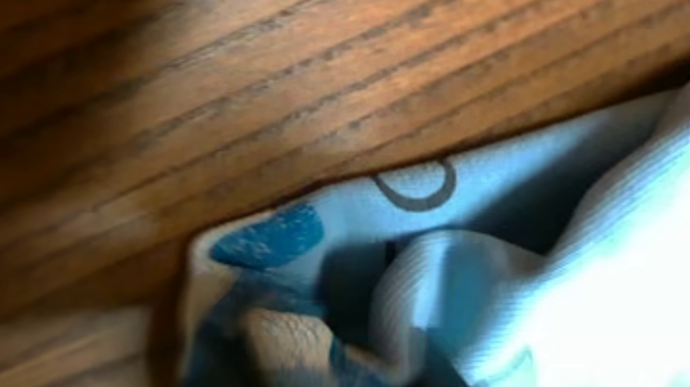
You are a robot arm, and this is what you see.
If this photo were cut into a left photo and a right photo, which one, left or right, would the blue cloth at pixel (664,265) mostly be missing from?
A. left
B. right
A.

Suppose the arm on whichever side of the frame is closer handles the blue cloth at pixel (664,265). Is that the left-side arm?
A. no
B. yes
A.

